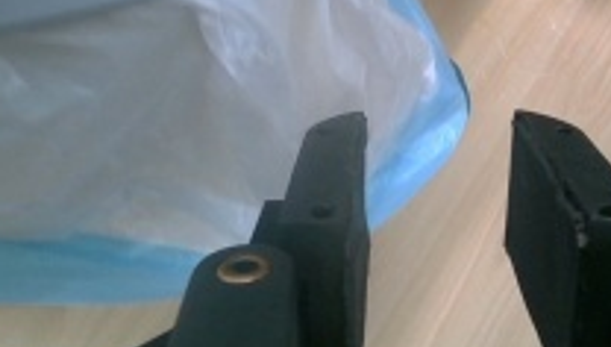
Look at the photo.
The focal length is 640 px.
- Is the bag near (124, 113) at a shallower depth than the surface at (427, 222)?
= yep
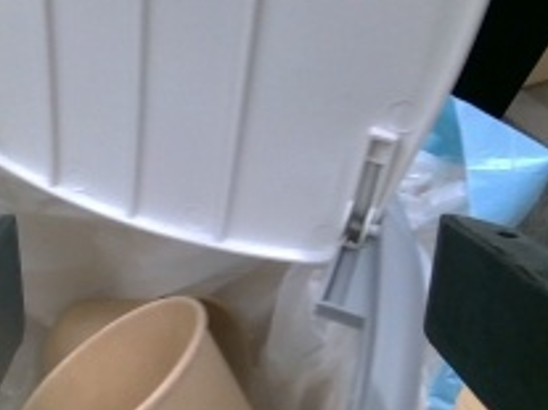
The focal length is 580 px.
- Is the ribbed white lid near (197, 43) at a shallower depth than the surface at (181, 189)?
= yep
